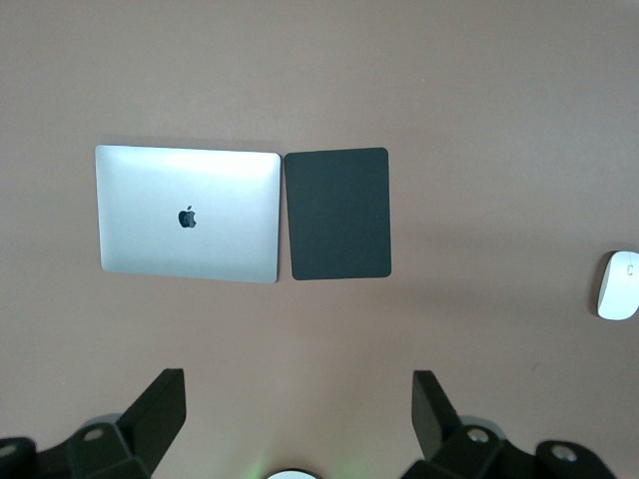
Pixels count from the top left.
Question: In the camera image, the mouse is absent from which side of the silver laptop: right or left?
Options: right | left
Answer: left

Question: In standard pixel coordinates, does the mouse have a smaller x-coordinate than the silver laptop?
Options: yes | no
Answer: no

